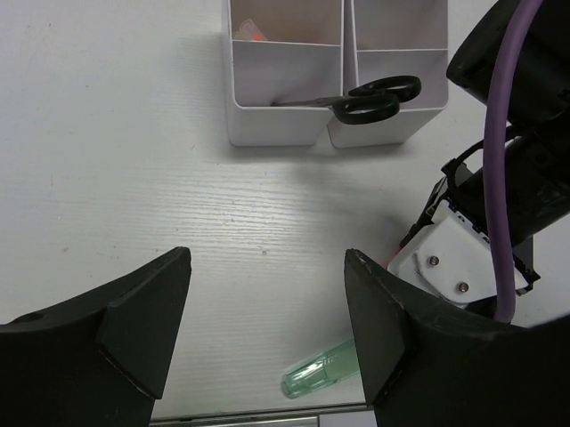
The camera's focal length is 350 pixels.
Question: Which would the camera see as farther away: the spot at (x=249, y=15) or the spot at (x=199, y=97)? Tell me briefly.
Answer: the spot at (x=199, y=97)

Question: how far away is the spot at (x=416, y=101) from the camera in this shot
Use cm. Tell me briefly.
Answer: Depth: 36.3 cm.

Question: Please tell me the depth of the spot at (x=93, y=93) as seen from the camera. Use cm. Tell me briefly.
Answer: It's roughly 33.6 cm from the lens.

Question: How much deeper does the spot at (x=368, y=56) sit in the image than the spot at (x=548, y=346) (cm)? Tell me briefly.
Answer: I'd say 26.1 cm.

